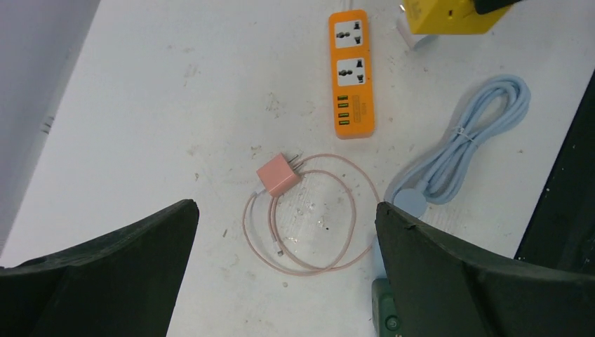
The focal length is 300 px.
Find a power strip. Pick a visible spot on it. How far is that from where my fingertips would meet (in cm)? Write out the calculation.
Where the fingertips would meet: at (285, 206), depth ≈ 14.9 cm
Power strip: at (348, 22), depth ≈ 38.1 cm
Ahead = object depth − fingertip depth = 38.1 − 14.9 = 23.2 cm
Right of the fingertips ≈ 7.1 cm
Down from the fingertips ≈ -20.5 cm
Straight-line distance = √(ahead² + right² + down²) = √(23.2² + 7.1² + (-20.5)²) = 31.8 cm
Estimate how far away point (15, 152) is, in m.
0.500
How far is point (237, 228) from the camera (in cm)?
42.7
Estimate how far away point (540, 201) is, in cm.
35.6
